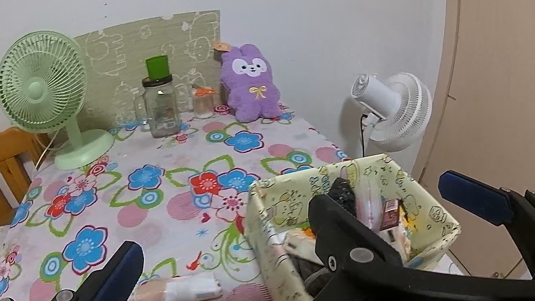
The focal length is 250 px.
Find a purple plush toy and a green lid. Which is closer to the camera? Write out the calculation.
Purple plush toy: at (246, 74), depth ≈ 59.1 cm
Green lid: at (158, 64), depth ≈ 48.6 cm
Compare the depths: 48.6 < 59.1
Answer: green lid
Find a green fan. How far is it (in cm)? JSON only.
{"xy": [42, 71], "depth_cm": 31.8}
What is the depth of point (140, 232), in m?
0.337
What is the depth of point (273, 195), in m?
0.274
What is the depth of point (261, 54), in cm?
63.8
